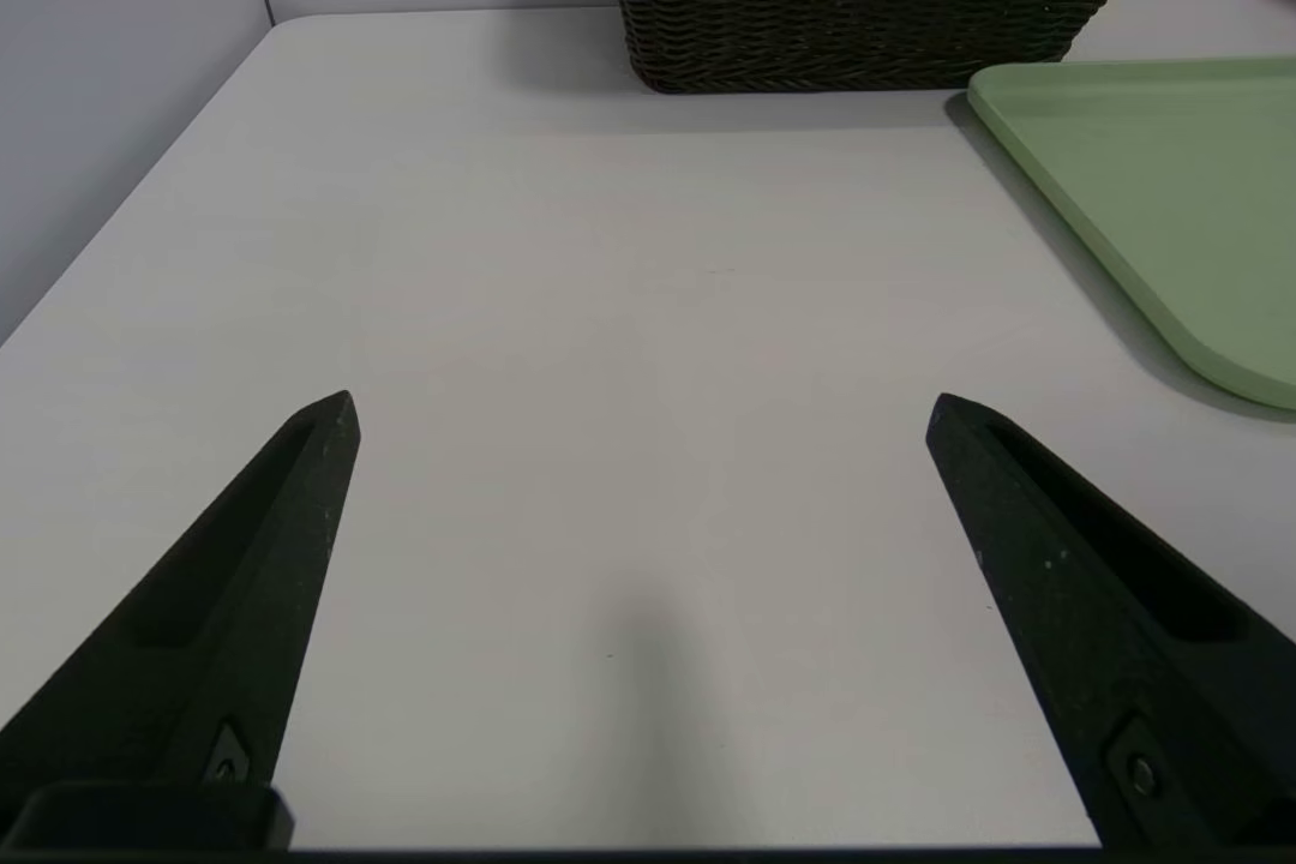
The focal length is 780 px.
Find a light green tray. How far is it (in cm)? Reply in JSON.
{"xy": [1181, 154], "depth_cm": 36.3}
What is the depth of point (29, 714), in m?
0.065
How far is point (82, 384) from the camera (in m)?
0.273
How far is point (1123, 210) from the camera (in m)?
0.328
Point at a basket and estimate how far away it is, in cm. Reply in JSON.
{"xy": [711, 46], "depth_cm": 40.9}
